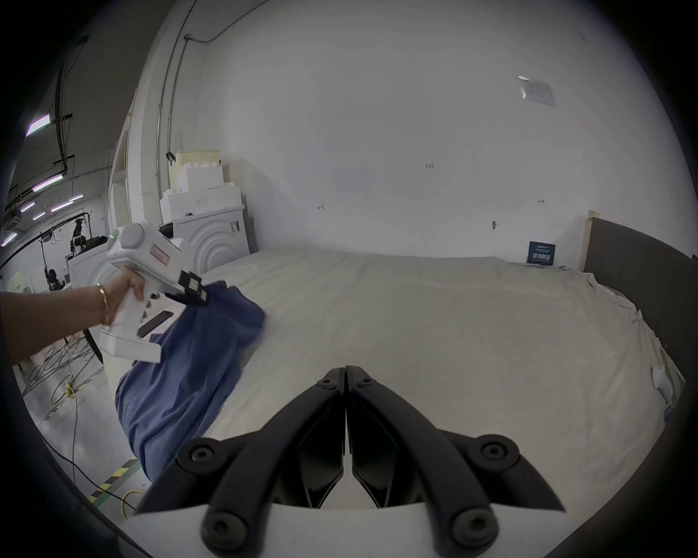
How far does the shirt at <188, 378> lie from the point of view of this shot? Answer: Around 266 mm
distance camera the spot at pixel <186, 371> Answer: Around 269 mm
Which is the more distant of the spot at pixel <244, 215> and the spot at pixel <502, 156>? Answer: The spot at pixel <244, 215>
